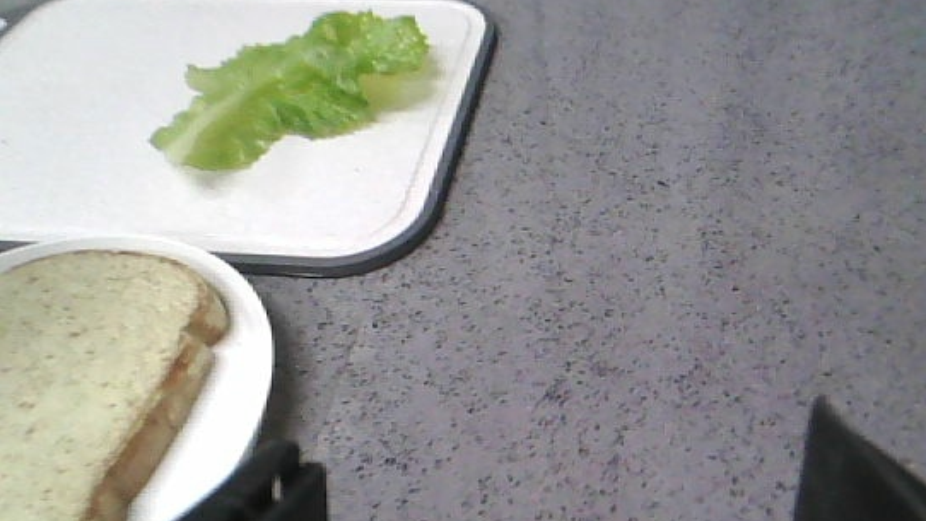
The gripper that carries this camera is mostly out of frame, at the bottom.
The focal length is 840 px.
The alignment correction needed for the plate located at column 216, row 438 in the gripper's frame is 4.7 in left and 3.6 in down.
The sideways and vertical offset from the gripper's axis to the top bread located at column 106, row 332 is 6.3 in left and 2.3 in down.
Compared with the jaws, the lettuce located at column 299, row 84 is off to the left.
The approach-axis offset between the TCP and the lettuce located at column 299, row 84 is 13.6 in.
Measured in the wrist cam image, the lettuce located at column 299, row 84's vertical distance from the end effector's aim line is 0.2 in up.
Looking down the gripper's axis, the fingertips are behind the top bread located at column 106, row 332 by 7.0 in.
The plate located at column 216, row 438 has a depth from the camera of 11.8 in.
